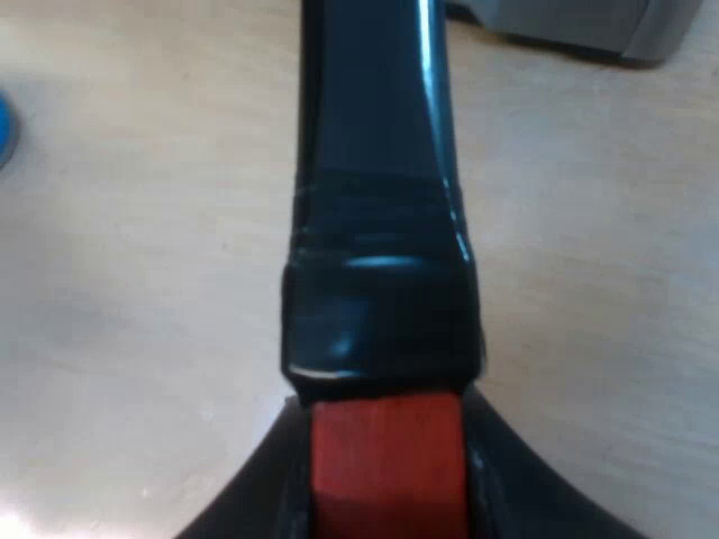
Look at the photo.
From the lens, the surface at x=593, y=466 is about 11 inches away.
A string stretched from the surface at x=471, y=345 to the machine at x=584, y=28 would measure 9 inches.
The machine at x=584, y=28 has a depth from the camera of 11 inches.
